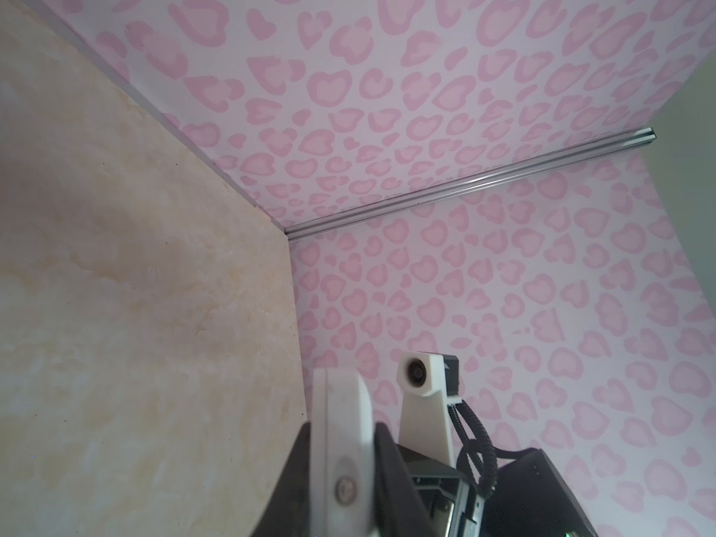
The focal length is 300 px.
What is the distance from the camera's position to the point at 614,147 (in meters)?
0.78

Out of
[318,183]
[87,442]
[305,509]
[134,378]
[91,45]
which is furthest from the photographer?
[318,183]

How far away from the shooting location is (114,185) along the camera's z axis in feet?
1.06

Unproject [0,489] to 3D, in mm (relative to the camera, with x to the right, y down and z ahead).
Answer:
(-240, 139, 187)

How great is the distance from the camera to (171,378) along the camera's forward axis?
1.135 ft

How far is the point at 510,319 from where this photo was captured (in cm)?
76.8

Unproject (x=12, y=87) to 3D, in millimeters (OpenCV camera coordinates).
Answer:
(-298, -147, 242)

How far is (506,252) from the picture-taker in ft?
2.62

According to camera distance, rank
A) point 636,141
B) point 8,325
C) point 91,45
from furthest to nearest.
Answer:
point 636,141 → point 91,45 → point 8,325

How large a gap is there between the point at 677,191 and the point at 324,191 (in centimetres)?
81.7

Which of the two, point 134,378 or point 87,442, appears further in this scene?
point 134,378

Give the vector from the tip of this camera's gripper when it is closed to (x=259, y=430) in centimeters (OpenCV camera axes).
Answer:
(-16.5, 20.9, 41.4)

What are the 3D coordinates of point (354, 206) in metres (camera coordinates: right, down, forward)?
(-0.014, -0.163, 0.854)

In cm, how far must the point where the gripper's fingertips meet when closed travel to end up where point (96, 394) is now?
29.0

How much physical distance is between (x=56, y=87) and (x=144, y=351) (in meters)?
0.26

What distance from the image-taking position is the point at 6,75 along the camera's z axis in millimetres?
238

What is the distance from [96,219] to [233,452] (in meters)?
0.34

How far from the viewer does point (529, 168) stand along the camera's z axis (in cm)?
80.8

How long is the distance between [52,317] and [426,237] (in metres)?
0.76

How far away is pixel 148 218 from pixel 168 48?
0.673 feet

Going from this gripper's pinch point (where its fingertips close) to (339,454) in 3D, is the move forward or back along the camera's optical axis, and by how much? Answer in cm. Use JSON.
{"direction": "back", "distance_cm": 2.6}

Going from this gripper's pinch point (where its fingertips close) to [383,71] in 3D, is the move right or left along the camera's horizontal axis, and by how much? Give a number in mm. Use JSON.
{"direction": "right", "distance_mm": 45}

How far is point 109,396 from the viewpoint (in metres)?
0.27

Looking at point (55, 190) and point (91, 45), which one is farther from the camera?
point (91, 45)

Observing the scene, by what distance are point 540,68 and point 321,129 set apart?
399 mm

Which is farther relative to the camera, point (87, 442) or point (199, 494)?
point (199, 494)

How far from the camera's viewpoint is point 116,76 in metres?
0.37
